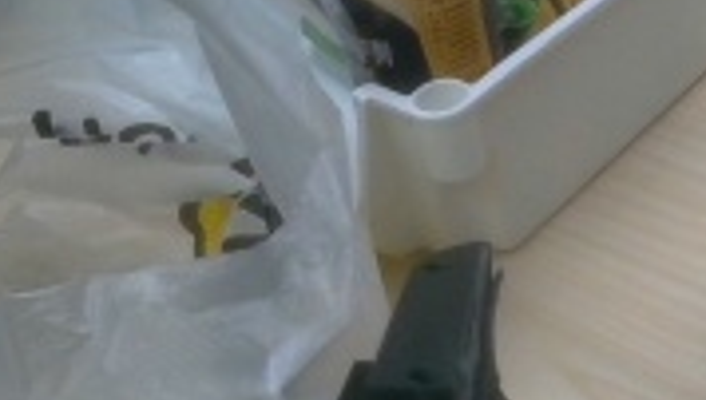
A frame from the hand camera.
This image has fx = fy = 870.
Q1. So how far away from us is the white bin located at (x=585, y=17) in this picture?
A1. 0.265 m

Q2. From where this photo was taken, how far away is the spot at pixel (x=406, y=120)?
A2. 0.252 m

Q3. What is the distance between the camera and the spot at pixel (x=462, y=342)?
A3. 0.081 m

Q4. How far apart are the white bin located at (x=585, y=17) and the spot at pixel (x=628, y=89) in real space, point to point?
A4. 0.054 m

